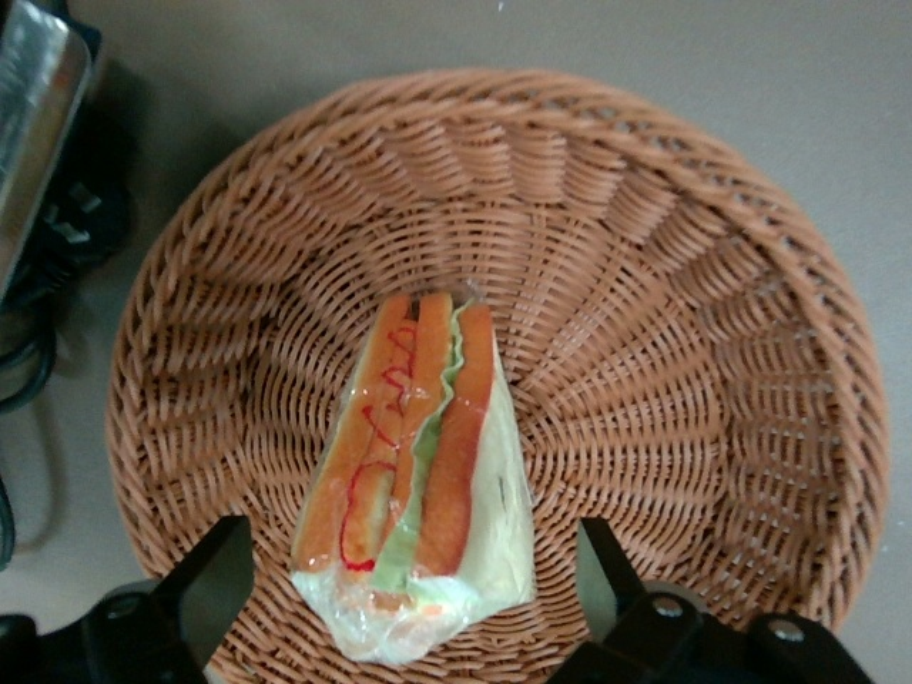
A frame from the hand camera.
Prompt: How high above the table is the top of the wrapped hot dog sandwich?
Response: It reaches 13.1 cm.

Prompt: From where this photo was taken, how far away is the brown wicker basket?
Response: It's about 23.2 cm away.

